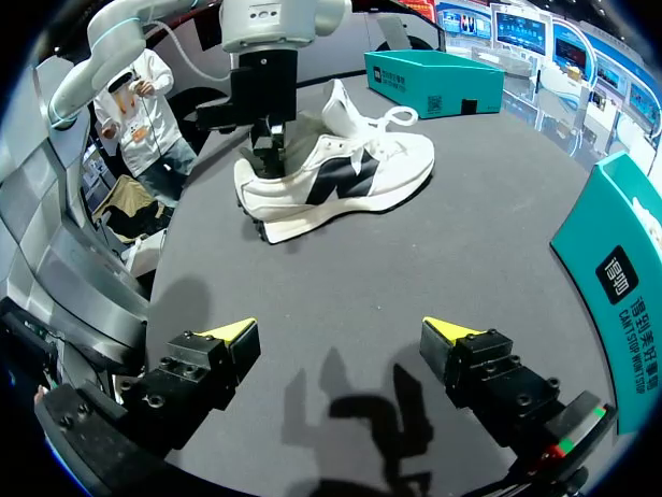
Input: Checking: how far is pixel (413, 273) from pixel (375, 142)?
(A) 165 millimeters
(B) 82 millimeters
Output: (A) 165 millimeters
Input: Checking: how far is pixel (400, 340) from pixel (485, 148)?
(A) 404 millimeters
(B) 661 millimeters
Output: (A) 404 millimeters
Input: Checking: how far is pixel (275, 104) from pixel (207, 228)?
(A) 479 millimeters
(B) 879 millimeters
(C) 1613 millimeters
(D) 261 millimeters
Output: (D) 261 millimeters
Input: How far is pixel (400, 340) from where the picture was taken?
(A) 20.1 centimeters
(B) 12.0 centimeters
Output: (A) 20.1 centimeters
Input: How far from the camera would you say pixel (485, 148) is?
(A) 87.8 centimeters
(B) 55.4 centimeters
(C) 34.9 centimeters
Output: (C) 34.9 centimeters
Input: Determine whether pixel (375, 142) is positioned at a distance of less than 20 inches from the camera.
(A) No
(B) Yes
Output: (B) Yes
